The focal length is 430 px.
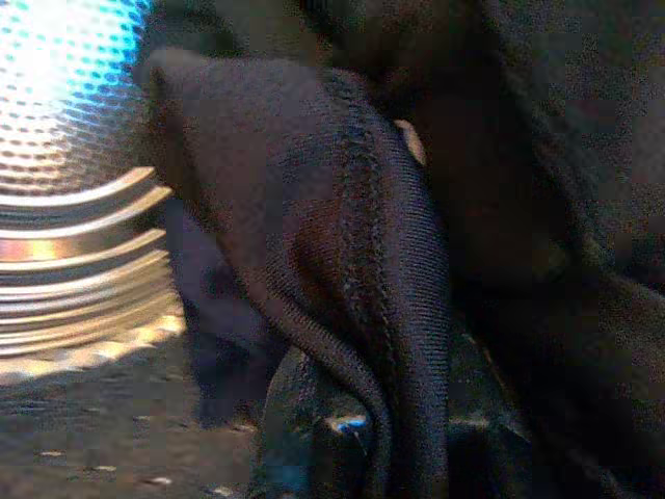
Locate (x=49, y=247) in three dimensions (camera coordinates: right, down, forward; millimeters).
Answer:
(-295, 2, 431)

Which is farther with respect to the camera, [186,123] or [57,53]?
[57,53]

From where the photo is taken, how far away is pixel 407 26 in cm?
6.4

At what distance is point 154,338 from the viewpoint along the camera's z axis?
46.1 centimetres

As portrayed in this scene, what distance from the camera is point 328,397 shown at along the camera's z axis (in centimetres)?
6.0

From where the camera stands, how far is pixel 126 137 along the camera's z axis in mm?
442

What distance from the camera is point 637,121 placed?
0.05m

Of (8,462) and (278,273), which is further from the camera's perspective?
(8,462)

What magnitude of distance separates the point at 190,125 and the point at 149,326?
1.446ft

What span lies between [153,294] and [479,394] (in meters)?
0.47

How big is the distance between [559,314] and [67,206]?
488 mm

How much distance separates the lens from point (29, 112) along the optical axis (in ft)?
1.31

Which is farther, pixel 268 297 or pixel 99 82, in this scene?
pixel 99 82

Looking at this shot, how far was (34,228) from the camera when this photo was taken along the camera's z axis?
424mm

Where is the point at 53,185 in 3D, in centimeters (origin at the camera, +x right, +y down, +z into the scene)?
(-28.7, -6.1, 42.6)

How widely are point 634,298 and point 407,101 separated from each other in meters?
0.04

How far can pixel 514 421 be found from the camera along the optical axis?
0.06 metres

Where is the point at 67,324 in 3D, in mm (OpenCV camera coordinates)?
(-276, 80, 430)

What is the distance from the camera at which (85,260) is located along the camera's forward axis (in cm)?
44.6

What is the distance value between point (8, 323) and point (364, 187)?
1.576ft

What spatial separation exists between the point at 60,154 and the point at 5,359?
0.671 feet
